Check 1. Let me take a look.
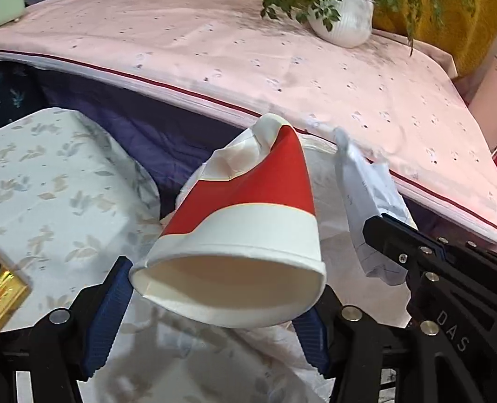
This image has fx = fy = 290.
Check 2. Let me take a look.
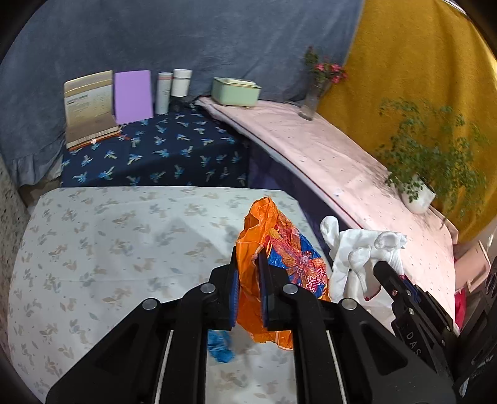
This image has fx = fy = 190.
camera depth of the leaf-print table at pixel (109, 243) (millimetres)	263
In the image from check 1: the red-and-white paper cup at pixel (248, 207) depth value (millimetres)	80
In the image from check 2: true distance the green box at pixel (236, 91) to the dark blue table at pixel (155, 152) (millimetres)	438
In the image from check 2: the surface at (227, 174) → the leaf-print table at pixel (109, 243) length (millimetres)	594
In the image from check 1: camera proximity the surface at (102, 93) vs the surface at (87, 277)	surface at (87, 277)
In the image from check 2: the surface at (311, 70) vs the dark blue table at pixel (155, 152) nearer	dark blue table at pixel (155, 152)
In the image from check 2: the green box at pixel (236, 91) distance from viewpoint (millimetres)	715
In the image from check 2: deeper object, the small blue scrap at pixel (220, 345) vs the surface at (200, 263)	surface at (200, 263)
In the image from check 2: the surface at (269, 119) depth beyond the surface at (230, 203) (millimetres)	380
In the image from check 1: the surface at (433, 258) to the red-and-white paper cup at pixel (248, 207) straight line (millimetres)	109
